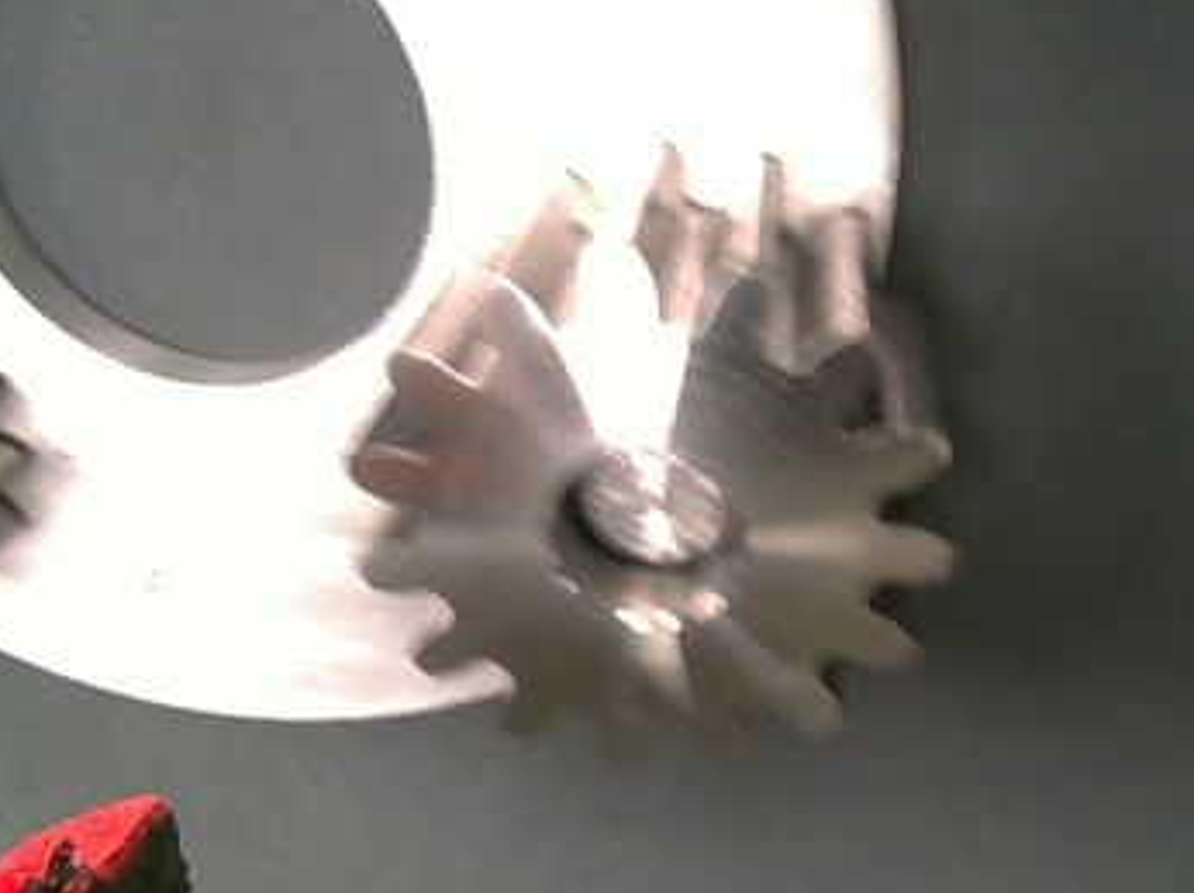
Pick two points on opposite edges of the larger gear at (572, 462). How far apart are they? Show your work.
Real span: about 4.7 cm
Edge pixels: (365, 484), (938, 425)
Apparent span = sqrt((938 - 365)^2 + (484 - 425)^2) = 576 px
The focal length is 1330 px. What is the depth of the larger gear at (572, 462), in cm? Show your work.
Distance from the camera = focal length * real span / apparent span = 1330 * 4.7 / 576 = 10.9 cm
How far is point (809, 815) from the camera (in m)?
0.171
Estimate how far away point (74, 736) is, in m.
0.168
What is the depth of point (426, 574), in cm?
11.4
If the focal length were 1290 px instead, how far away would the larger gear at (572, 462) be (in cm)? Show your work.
Distance from the camera = focal length * real span / apparent span = 1290 * 4.7 / 576 = 10.5 cm
